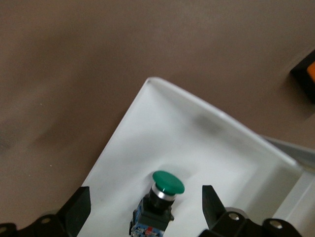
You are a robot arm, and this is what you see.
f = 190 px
- the green button @ (162, 198) range from camera: 0.26 meters
- the green button @ (162, 198) vert. offset from the tool axis, wrist cam: 0.06 meters down
